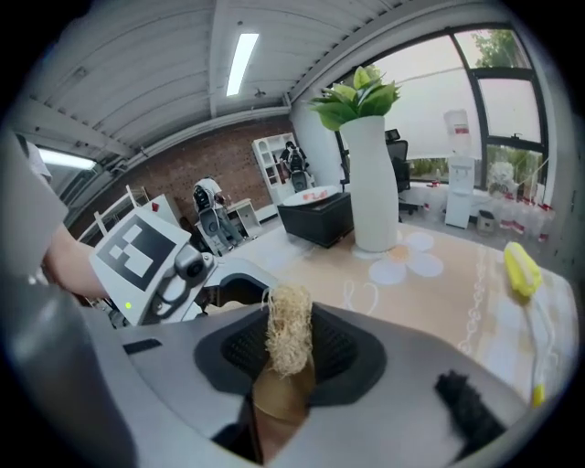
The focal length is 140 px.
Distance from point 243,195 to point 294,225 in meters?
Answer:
3.14 metres
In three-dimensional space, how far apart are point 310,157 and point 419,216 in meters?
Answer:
2.84 metres
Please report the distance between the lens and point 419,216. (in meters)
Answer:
1.59 metres
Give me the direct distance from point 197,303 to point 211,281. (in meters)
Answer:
0.03 metres
